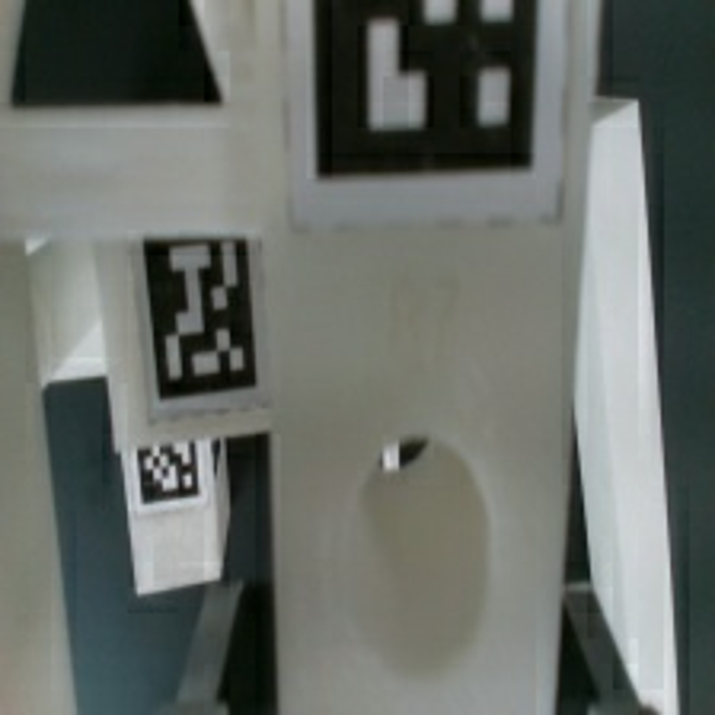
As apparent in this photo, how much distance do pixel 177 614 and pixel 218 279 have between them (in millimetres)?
151

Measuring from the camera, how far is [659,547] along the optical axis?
0.202 meters

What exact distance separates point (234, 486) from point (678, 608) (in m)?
0.211

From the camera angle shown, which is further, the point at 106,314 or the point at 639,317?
the point at 639,317

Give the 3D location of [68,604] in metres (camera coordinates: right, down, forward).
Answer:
(-0.127, 0.062, 0.219)

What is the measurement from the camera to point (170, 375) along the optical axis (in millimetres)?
104

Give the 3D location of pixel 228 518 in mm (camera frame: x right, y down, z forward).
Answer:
(-56, 39, 211)

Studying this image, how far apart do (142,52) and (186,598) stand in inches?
5.04

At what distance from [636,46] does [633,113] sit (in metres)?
0.039

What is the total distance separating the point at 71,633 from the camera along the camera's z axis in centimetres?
22.1

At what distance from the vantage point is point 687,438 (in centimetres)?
22.7

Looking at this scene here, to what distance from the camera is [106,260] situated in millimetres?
101

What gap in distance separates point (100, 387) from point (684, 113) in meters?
0.243

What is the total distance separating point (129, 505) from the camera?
0.601ft

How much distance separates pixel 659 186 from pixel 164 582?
0.214 m

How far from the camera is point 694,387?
223 millimetres

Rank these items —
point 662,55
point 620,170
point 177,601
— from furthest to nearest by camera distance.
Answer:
point 177,601
point 662,55
point 620,170

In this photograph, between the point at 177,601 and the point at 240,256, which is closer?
the point at 240,256

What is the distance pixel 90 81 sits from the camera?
0.188 meters

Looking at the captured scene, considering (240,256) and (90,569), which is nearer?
(240,256)

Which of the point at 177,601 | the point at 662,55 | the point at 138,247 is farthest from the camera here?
the point at 177,601

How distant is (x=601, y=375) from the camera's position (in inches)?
7.47

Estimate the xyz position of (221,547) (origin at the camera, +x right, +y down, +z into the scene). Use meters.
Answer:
(-0.054, 0.042, 0.195)
